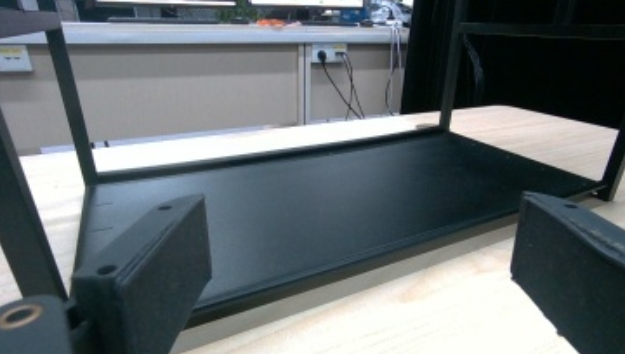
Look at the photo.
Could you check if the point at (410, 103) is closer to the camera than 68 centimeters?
No
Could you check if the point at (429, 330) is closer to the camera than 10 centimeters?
No
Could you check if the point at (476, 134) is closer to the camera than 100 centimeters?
Yes
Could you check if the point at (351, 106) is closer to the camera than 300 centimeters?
Yes
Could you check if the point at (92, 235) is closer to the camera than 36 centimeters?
Yes
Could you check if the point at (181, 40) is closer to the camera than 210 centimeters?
Yes
